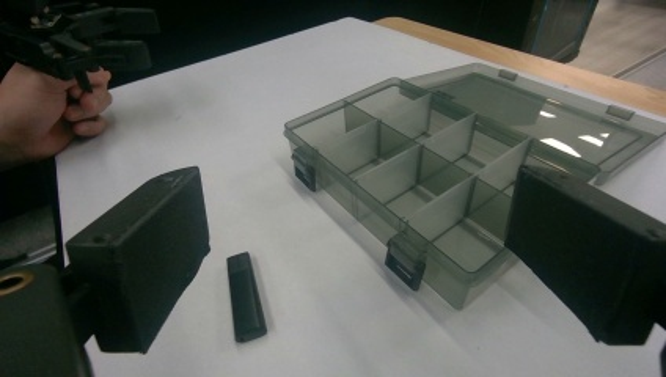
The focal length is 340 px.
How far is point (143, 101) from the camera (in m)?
0.447
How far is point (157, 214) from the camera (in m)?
0.072
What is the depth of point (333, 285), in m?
0.220
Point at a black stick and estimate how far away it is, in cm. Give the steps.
Location: (245, 297)
Edges: (231, 298), (258, 295)
Span in the image = sqrt((258 - 231)^2 + (298 - 295)^2) = 27 px
Physical span ≈ 1.7 cm
Depth = focal length * physical span / span in the image = 340 * 1.7 / 27 = 21.4 cm
